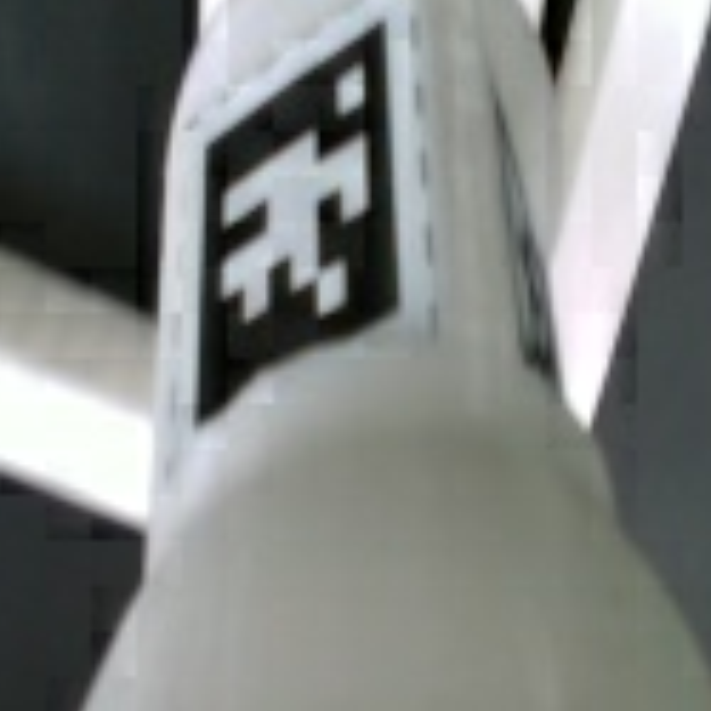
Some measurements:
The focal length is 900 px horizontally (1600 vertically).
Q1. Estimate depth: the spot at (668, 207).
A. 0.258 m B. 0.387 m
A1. A.

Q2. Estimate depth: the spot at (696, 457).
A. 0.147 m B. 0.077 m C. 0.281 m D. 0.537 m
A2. C.

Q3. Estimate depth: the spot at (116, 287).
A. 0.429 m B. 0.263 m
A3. B.

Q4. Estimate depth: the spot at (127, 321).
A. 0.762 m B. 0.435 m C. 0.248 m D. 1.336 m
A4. C.

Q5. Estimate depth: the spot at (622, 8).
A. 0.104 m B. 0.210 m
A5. B.

